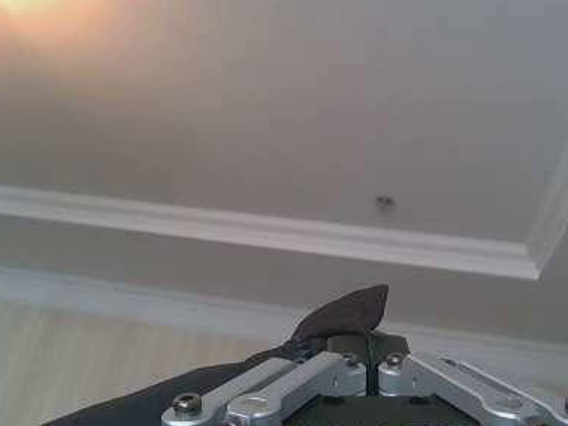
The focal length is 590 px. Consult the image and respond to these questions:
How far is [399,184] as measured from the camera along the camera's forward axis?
7.964ft

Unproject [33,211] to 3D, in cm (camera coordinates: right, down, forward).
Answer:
(-134.0, -0.8, 326.9)

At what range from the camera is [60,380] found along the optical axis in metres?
3.878

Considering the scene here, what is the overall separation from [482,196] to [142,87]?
140.3cm

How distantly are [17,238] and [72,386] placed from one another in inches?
39.64

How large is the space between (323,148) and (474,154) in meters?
0.581

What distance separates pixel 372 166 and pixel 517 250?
2.918ft

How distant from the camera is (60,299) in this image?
416.0 cm

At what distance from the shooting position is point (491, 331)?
133.72 inches

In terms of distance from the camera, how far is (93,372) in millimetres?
3861

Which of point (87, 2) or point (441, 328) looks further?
point (441, 328)

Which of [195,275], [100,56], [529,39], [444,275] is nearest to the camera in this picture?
[529,39]

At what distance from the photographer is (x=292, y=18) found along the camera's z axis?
1.742 m

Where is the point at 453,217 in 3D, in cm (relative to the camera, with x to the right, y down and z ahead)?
(75.9, 2.0, 256.2)

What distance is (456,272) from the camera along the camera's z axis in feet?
9.118

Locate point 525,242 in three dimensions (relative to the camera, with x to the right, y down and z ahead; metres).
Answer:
(1.123, 0.139, 2.635)

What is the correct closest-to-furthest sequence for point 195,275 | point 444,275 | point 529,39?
point 529,39, point 444,275, point 195,275

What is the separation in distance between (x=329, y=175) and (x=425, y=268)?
72.5cm

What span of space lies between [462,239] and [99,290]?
8.448 feet

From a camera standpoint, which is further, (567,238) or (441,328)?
(441,328)

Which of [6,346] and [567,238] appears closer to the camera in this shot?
[567,238]

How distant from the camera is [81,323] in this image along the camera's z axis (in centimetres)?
404.9

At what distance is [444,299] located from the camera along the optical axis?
311.2 cm
